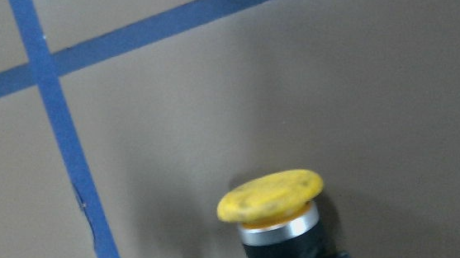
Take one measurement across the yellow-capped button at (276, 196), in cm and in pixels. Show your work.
True size ≈ 3.8 cm
Edge pixels: (217, 211), (323, 185)
Size in the image = √((323 − 217)² + (211 − 185)²) = 109 px
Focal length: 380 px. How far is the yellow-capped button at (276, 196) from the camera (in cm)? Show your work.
Distance = focal length × true size / size in the image = 380 × 3.8 / 109 = 13.2 cm
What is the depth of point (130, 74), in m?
0.157
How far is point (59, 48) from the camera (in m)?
0.158
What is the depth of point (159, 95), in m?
0.156
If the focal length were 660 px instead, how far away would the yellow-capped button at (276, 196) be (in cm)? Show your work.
Distance = focal length × true size / size in the image = 660 × 3.8 / 109 = 23.0 cm
